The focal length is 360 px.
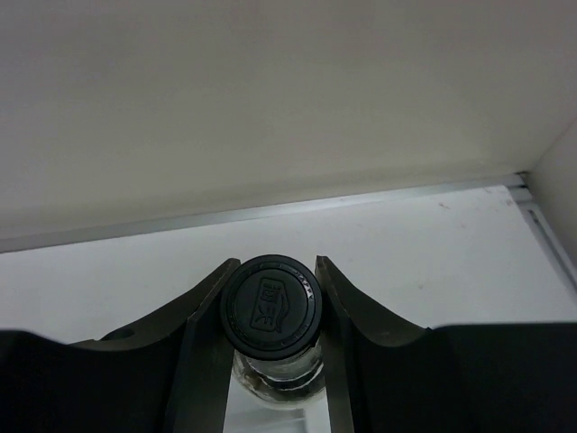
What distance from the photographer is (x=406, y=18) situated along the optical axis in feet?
1.037

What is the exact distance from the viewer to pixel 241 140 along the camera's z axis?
1.383 feet

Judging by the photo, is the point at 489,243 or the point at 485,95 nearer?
the point at 485,95

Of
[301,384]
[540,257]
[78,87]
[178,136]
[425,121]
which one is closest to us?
[301,384]

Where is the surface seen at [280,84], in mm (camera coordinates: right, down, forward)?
(-9, -137, 360)

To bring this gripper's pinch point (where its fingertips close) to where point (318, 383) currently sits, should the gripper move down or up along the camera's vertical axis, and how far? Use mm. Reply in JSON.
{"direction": "down", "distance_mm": 47}

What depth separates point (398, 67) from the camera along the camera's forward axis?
361mm

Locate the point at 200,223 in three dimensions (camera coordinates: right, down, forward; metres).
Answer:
(-0.133, 0.005, 0.526)

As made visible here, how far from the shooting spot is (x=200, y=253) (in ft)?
1.632

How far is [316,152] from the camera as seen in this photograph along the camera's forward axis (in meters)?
0.458

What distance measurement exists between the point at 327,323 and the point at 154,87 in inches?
12.63

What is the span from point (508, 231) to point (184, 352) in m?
0.550

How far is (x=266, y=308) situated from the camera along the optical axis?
0.105 m

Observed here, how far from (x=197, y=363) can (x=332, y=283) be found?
4.6 cm

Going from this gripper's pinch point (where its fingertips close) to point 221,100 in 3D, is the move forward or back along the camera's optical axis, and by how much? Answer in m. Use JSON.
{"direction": "forward", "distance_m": 0.218}

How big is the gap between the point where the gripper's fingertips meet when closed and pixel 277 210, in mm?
386

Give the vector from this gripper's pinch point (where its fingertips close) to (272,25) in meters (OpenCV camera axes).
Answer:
(-0.010, -0.187, 0.156)

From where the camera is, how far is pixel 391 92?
0.389 meters

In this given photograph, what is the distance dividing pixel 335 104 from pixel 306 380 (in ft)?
1.055

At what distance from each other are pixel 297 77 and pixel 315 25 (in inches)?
2.15

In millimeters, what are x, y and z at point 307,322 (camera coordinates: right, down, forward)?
(5, 30, 103)

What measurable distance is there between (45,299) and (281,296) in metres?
0.489

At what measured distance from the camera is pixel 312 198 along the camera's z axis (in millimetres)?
545

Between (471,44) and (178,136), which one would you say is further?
(178,136)

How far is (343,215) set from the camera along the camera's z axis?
0.528 meters

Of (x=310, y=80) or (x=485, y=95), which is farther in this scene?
(x=485, y=95)

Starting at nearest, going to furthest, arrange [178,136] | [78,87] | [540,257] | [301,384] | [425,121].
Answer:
[301,384] < [78,87] < [178,136] < [425,121] < [540,257]
